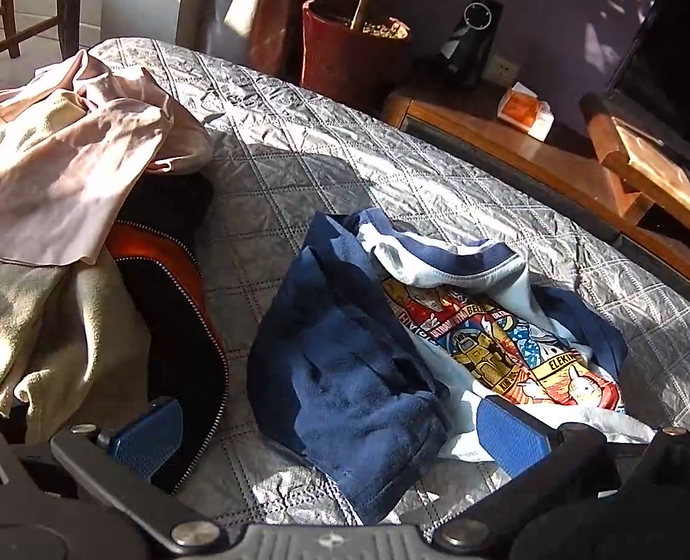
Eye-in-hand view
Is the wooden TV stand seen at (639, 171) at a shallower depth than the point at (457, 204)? no
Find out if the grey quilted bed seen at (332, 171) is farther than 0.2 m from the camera yes
